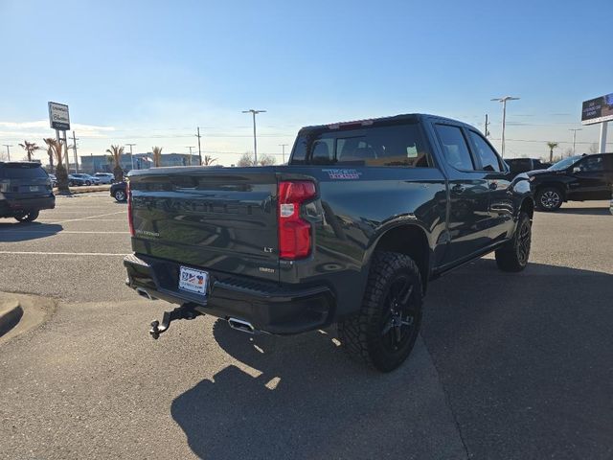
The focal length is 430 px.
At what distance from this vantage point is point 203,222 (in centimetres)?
287

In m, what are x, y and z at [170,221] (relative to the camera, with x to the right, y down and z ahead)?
(-0.99, -0.06, 3.13)

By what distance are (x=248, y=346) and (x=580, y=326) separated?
3.07 m

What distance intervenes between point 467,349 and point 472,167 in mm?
1983

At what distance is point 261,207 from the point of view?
8.32 ft

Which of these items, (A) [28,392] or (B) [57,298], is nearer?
(A) [28,392]

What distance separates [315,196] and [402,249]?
148 cm

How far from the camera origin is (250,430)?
254cm

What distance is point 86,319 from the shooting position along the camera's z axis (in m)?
4.41

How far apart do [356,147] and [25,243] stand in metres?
7.53

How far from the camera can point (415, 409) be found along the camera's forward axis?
2.73 meters

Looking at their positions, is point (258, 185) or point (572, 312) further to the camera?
point (572, 312)

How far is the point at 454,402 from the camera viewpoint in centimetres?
280

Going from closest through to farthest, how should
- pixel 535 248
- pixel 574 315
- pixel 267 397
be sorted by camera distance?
pixel 267 397 → pixel 574 315 → pixel 535 248

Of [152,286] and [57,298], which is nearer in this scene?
[152,286]

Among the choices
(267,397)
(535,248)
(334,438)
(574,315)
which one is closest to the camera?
(334,438)

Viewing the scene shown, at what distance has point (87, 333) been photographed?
403 centimetres

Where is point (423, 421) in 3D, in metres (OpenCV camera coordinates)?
(0.71, 1.16, 2.61)

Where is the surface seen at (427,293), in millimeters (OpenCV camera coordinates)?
(1438, 756, 5094)

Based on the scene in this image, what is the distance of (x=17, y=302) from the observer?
4586 millimetres

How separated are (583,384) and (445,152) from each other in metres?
2.20

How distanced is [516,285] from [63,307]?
539 cm

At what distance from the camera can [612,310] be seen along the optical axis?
14.5ft
